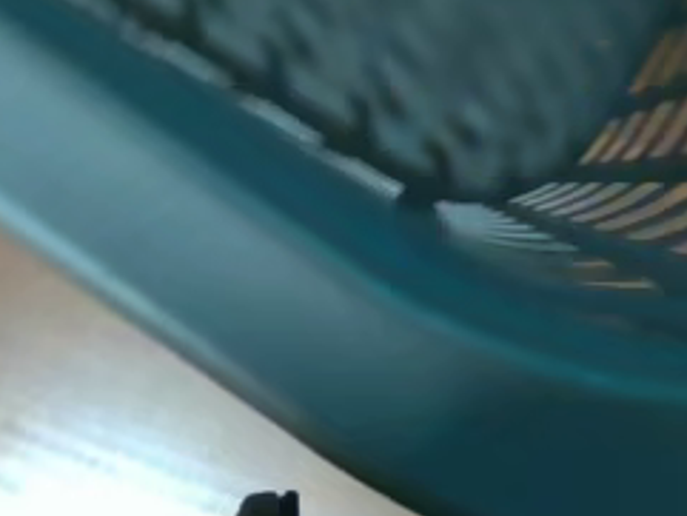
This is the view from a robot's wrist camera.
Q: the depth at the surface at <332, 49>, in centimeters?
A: 32.8 cm
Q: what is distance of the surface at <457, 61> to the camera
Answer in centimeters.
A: 32.6 cm
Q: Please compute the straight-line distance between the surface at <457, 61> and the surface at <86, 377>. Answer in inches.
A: 7.2 in
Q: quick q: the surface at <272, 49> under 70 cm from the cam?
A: yes
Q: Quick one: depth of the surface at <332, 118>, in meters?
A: 0.329 m
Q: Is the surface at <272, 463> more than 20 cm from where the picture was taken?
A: yes
